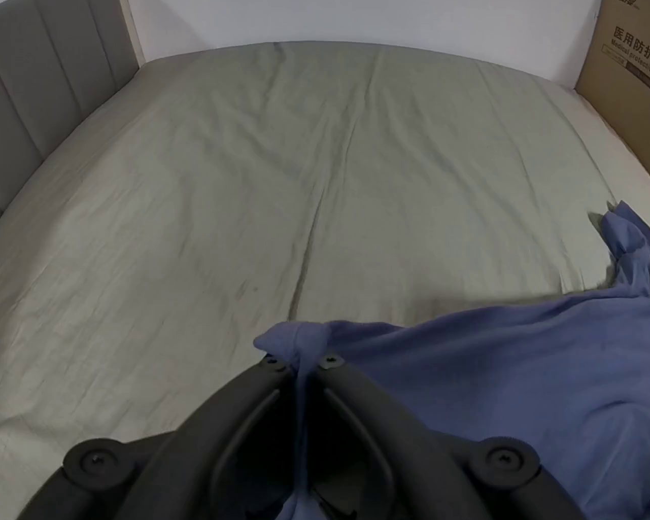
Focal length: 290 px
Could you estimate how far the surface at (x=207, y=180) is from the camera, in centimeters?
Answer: Roughly 31.8cm.
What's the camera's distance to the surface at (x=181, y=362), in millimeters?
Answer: Roughly 205mm.
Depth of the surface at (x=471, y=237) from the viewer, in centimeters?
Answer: Roughly 28.0cm.
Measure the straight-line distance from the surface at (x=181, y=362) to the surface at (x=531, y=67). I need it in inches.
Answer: Roughly 45.1in.
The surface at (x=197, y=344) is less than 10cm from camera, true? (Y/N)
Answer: N.
